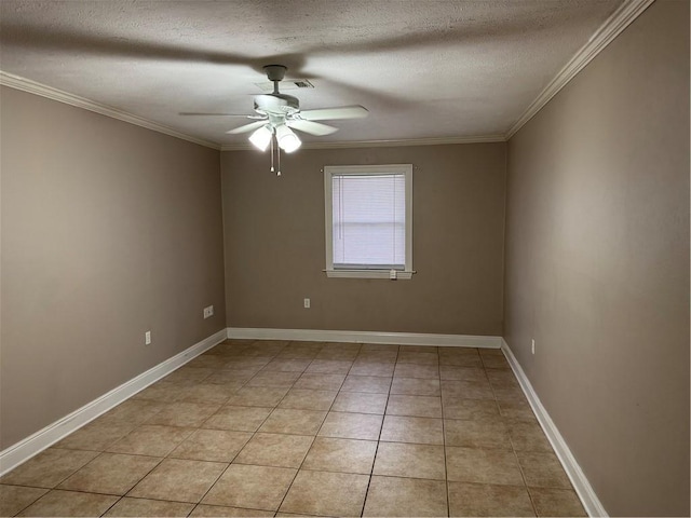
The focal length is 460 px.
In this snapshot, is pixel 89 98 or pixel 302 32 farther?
pixel 89 98

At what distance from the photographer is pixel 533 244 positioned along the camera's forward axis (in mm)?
3617

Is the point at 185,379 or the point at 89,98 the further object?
the point at 185,379

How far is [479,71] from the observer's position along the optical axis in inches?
107

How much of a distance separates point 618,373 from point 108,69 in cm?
307

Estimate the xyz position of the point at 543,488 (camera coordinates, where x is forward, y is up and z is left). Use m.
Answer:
(2.50, -1.26, -1.09)

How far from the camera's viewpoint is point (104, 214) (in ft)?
11.5

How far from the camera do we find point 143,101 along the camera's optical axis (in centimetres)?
333

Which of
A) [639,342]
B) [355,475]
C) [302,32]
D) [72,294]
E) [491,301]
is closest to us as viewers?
[639,342]

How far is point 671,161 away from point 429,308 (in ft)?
12.4

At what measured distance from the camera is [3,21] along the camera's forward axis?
1959mm

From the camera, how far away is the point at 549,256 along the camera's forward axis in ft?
10.4

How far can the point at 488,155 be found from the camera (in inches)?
194

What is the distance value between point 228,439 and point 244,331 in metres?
2.56

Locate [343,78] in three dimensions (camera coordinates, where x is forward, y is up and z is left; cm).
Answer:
(282, 112, 1)

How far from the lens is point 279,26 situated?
2.04 meters

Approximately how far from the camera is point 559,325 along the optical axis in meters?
2.91

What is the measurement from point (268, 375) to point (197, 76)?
2744 millimetres

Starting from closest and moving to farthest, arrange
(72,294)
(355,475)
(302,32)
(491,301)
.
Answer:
(302,32)
(355,475)
(72,294)
(491,301)

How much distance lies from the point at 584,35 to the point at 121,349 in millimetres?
3821

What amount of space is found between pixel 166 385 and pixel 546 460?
312 centimetres

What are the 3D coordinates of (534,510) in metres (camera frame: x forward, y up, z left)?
(2.32, -1.28, -0.96)

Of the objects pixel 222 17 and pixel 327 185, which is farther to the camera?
pixel 327 185
